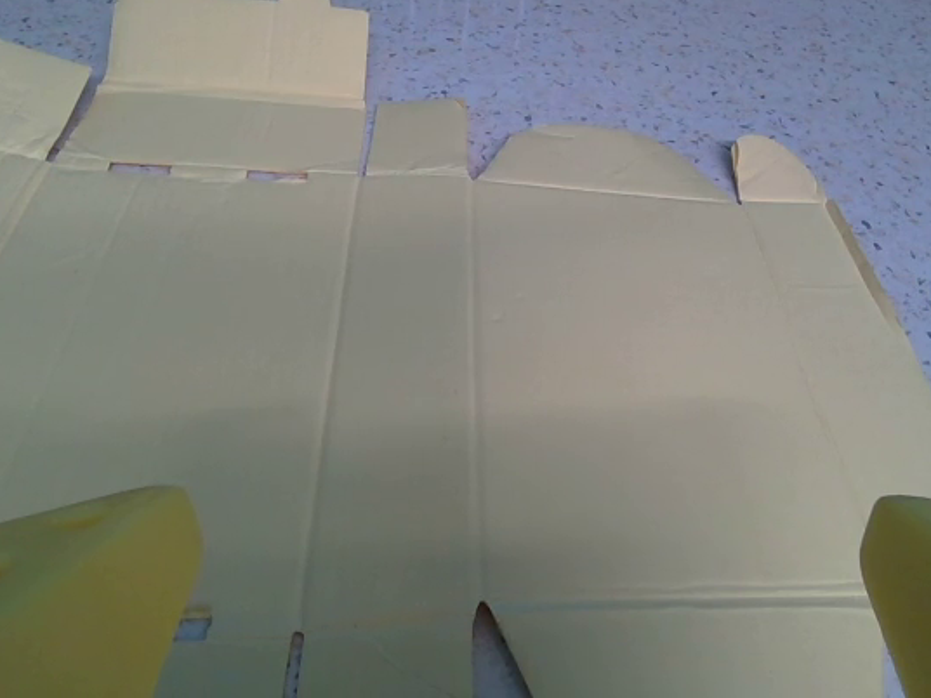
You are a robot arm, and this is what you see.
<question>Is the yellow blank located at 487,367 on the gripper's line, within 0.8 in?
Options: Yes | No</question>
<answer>No</answer>
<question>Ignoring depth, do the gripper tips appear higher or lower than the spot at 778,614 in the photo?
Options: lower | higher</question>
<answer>higher</answer>
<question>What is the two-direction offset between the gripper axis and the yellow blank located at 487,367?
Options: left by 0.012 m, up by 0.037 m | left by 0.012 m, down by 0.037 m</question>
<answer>left by 0.012 m, down by 0.037 m</answer>
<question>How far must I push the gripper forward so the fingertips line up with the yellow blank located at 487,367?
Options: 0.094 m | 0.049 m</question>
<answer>0.094 m</answer>
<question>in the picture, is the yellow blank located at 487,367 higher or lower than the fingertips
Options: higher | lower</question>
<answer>higher</answer>
